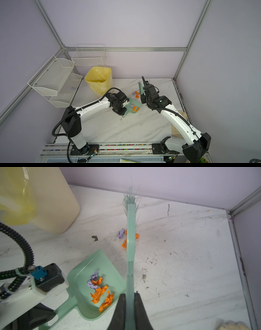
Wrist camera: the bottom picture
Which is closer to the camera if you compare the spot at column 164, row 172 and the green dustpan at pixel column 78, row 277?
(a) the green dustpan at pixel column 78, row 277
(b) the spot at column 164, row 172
a

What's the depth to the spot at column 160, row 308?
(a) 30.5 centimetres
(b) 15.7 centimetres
a

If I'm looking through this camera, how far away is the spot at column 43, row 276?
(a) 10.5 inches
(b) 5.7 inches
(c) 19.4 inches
b

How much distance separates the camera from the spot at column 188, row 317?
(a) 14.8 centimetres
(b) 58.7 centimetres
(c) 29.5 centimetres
c

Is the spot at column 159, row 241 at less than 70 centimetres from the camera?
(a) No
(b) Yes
b

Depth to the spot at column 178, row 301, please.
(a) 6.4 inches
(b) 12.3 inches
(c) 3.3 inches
b

